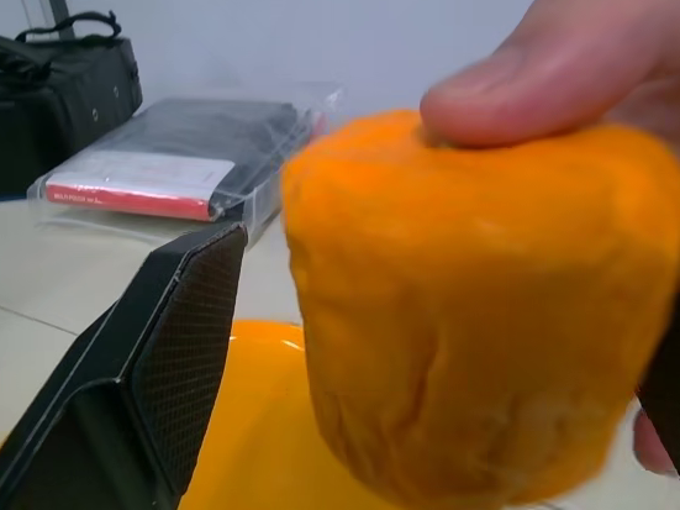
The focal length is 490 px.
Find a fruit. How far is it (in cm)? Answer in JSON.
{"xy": [485, 313], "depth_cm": 6.2}
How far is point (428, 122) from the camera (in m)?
0.08
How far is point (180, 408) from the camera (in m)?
0.07
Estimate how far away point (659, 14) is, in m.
0.07
